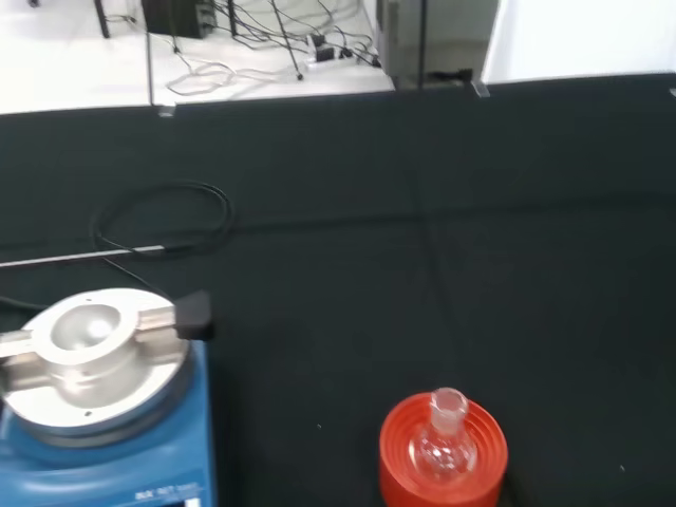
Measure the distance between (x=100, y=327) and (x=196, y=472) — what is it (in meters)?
0.136

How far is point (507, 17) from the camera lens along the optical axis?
72.53 inches

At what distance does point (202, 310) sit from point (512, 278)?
35.0 cm

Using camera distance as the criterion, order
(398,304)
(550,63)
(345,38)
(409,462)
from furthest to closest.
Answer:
1. (345,38)
2. (550,63)
3. (398,304)
4. (409,462)

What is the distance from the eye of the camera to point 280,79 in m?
2.660

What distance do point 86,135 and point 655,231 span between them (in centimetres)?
77.0

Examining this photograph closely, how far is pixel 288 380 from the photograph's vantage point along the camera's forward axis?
59.7 cm

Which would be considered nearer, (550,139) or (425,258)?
(425,258)

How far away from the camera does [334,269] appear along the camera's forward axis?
71.4cm

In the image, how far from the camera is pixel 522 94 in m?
1.021

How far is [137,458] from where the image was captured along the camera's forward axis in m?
0.478

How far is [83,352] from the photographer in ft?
1.557

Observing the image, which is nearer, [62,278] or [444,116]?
[62,278]

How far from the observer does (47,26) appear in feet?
10.069

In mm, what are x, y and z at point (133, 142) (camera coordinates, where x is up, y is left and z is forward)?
(161, 296, 927)

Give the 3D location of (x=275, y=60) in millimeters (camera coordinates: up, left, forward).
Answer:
(837, 284, 2790)

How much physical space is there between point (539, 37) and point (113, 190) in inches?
49.99
